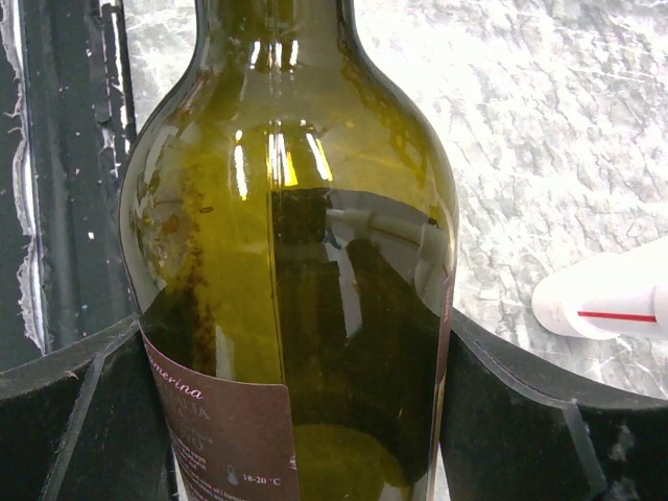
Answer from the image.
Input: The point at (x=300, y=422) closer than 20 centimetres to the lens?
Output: yes
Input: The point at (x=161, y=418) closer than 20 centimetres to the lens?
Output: yes
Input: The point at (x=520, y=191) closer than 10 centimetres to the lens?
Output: no
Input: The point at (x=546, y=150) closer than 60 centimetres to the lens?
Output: yes
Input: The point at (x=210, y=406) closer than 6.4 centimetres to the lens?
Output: no
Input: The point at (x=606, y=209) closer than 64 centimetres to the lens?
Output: yes
